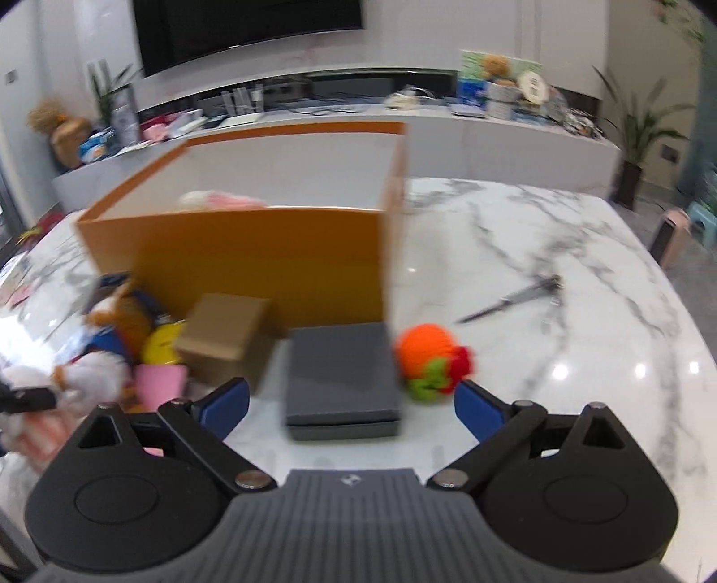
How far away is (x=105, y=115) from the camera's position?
4.351 feet

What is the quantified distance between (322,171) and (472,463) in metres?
0.37

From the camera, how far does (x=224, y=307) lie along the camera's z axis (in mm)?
234

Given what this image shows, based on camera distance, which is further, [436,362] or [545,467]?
[436,362]

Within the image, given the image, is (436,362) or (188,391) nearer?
(436,362)

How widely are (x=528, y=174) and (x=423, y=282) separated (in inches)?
51.64

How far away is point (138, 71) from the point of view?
4.149ft

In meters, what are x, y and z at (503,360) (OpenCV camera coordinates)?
(0.115, 0.044, 0.236)

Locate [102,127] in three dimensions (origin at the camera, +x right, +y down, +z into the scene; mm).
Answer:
(-1602, -1120, 1481)

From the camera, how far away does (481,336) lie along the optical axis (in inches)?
10.03

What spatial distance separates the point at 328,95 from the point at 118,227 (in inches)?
61.05

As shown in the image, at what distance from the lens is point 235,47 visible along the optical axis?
1154 mm

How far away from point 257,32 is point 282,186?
1.31 m

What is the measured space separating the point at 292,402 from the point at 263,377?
0.06m

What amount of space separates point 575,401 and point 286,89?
1664 millimetres

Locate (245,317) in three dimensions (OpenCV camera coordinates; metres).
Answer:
(-0.074, 0.010, 0.226)

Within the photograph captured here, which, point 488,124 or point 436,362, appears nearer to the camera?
point 436,362

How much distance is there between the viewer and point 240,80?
4.457ft

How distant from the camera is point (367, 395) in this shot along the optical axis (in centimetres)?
18.8

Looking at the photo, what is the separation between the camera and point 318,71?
1.33 metres

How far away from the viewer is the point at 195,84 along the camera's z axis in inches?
53.95

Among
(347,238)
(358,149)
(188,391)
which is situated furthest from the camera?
(358,149)

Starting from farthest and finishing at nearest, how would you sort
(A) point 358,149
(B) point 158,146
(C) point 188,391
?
(B) point 158,146 > (A) point 358,149 > (C) point 188,391
